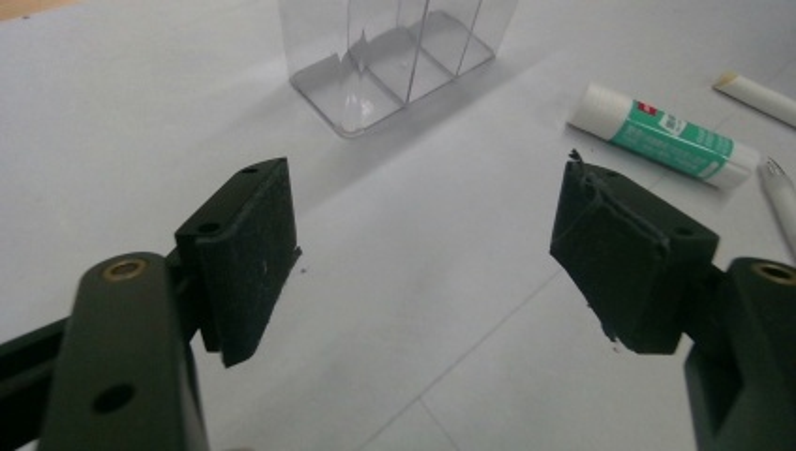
Question: What distance is the green-and-white glue stick from the camera at?
Answer: 0.219 m

Question: What is the longest measurement of the green-and-white glue stick?
Answer: 0.097 m

Question: Tell me the distance between the camera and the box.
Answer: 0.205 m

